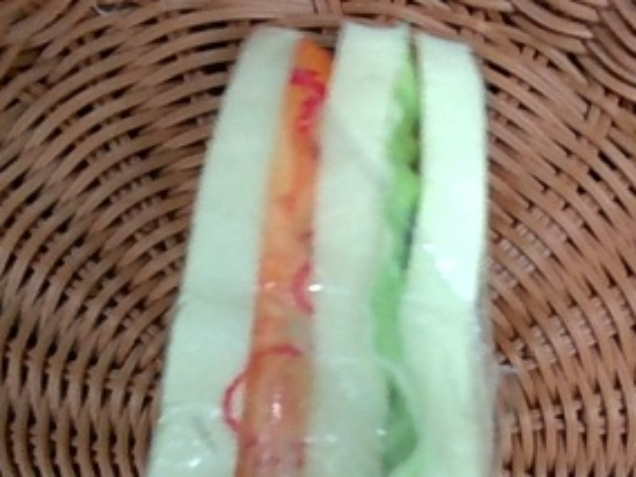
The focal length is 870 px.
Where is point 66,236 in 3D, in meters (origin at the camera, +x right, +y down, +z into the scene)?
(-0.057, 0.000, 0.209)

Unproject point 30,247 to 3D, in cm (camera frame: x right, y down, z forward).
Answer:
(-6.6, 0.3, 21.1)

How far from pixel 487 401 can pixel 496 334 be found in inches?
2.55

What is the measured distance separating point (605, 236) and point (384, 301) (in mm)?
79

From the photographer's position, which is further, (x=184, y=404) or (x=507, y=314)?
(x=507, y=314)

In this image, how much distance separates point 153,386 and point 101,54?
0.077 meters

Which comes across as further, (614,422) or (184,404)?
(614,422)

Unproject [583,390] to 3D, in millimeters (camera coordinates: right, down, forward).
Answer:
(62, 36, 196)

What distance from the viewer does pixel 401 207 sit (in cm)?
14.4

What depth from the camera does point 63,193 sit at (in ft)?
0.682

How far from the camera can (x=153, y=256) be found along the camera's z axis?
0.685 feet

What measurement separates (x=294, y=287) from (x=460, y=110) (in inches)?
1.83

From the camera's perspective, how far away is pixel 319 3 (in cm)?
19.5

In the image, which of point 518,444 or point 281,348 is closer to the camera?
point 281,348

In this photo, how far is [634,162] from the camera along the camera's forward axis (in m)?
0.191

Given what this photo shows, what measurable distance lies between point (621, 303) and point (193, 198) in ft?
0.332

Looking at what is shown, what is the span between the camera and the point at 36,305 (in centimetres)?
21.1

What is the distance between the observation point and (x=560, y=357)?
0.196 m

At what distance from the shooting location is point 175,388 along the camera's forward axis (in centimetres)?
12.9

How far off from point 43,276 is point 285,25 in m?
0.080

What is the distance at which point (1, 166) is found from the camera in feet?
0.691
